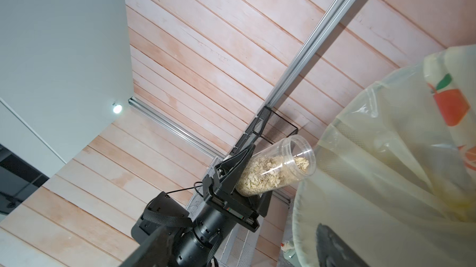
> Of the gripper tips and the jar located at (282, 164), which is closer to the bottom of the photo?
The gripper tips.
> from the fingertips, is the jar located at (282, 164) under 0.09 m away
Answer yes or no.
No.
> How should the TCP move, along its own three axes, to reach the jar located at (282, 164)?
Right: 0.044 m, then down: 0.038 m, then forward: 0.116 m.
